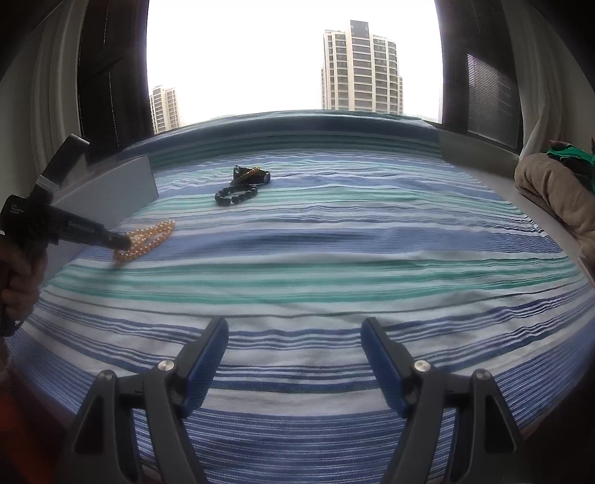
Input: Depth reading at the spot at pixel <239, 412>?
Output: 4.1 inches
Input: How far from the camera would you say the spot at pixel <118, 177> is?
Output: 12.4 inches
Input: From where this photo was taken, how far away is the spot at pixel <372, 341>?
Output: 3.7 inches
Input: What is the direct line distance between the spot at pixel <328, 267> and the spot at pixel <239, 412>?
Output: 5.6 inches
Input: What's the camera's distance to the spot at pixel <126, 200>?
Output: 13.6 inches
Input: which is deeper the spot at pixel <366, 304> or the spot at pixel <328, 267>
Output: The spot at pixel <328, 267>
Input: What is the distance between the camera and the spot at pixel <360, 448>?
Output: 3.3 inches
